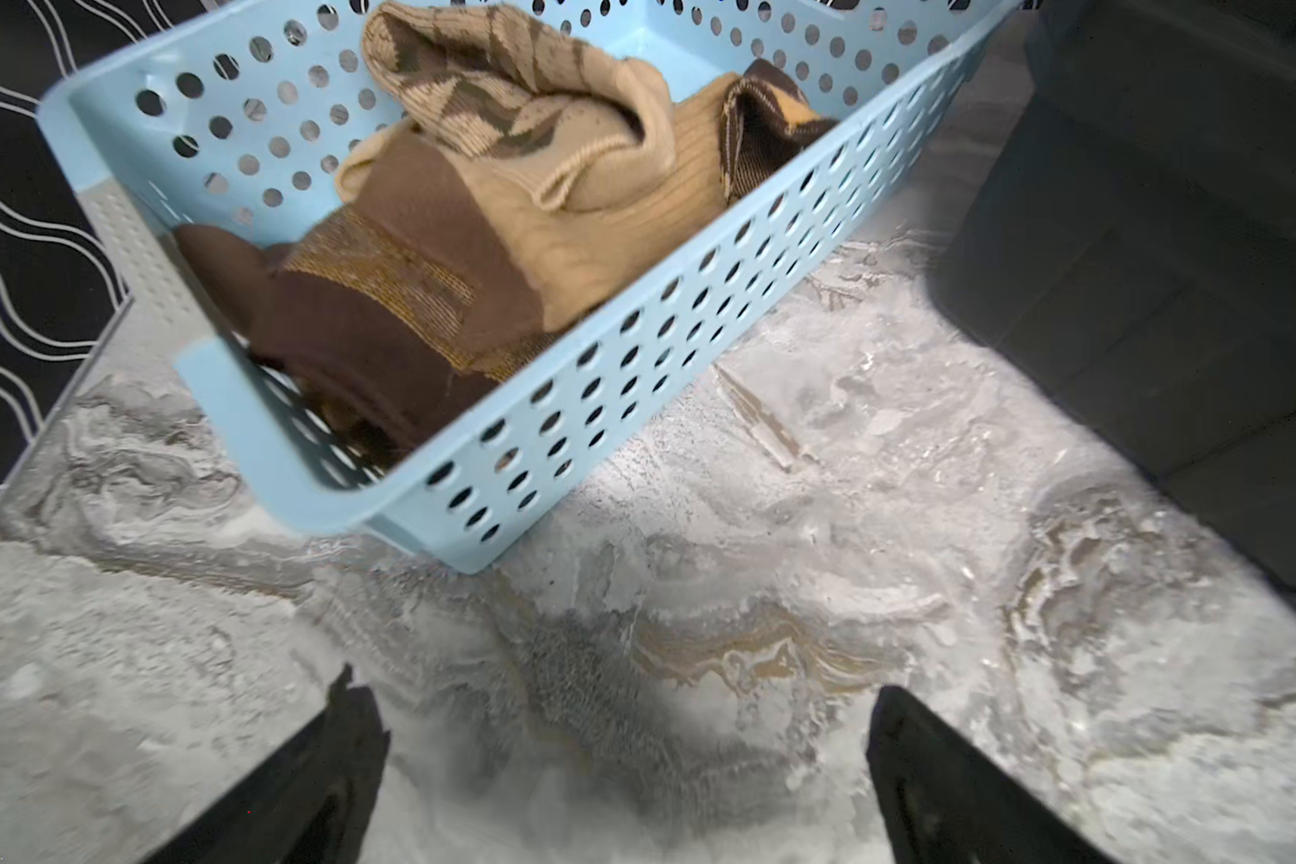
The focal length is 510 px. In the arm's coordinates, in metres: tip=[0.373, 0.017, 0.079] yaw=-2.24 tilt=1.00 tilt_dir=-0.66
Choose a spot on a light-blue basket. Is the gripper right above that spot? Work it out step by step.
Light-blue basket: pixel (207, 127)
Going straight down, the gripper lands at: (633, 729)
Offset right in the image ~ -0.168 m
Offset up in the image ~ 0.198 m
Image right, in the arm's axes = (cos(yaw), sin(yaw)) = (cos(-2.24), sin(-2.24)) = (-0.620, -0.784)
Image up, in the arm's axes = (-sin(yaw), cos(yaw)) = (0.784, -0.620)
Move = offset right * image right + offset up * image up = -0.168 * (-0.620, -0.784) + 0.198 * (0.784, -0.620) = (0.259, 0.009) m
New position = tip + move = (0.373, 0.017) + (0.259, 0.009) = (0.632, 0.026) m
Distance to move = sqrt(0.259**2 + 0.009**2) = 0.259 m
Lined up (within 0.02 m)? 0.259 >= 0.02, so no
